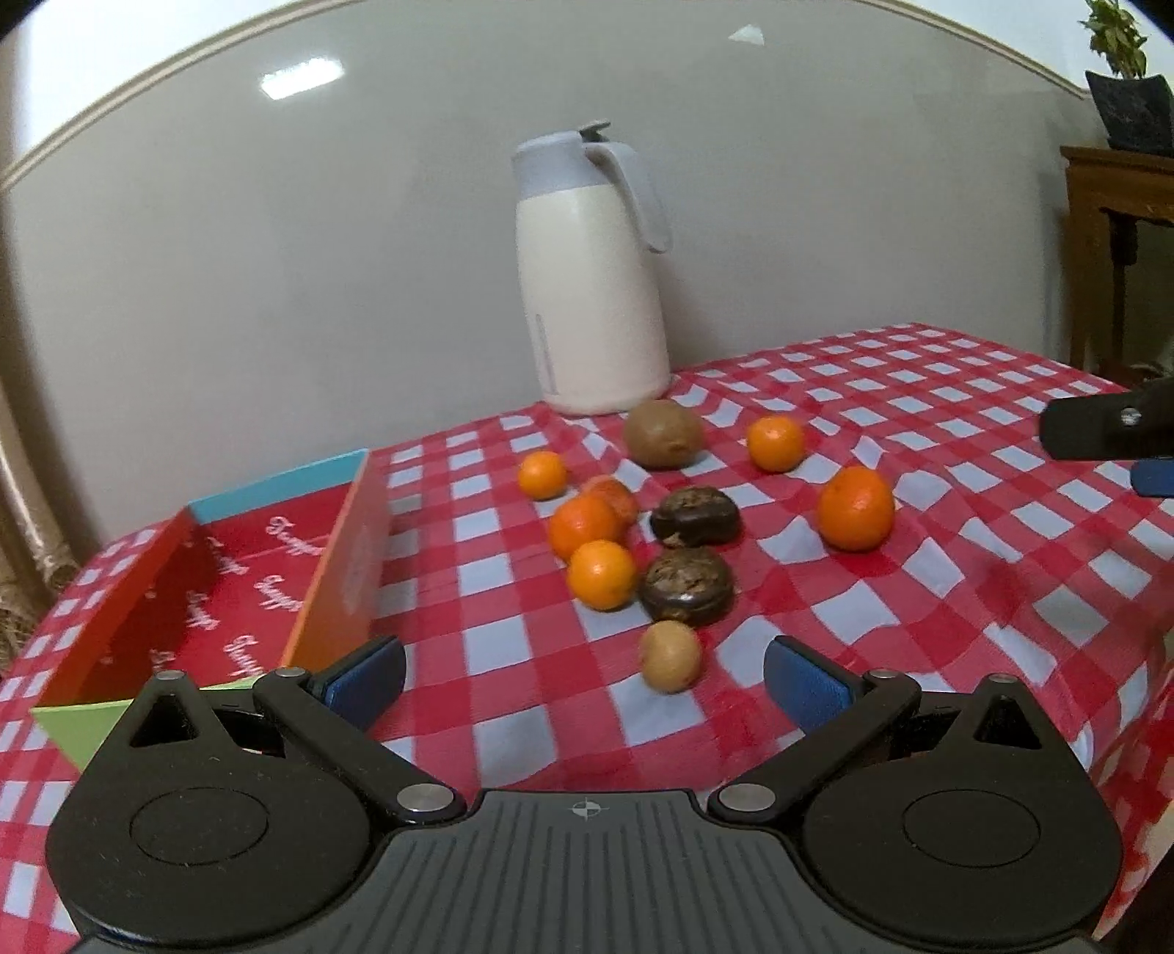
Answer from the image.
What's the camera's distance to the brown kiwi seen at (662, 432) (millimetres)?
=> Approx. 352 mm
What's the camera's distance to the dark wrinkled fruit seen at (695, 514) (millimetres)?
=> Approx. 267 mm
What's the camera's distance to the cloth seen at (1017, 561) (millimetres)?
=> Approx. 206 mm
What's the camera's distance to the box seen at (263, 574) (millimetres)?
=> Approx. 332 mm
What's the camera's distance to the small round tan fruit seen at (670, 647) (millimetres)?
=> Approx. 191 mm
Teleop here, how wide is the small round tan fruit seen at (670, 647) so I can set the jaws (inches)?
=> Approx. 0.9 in
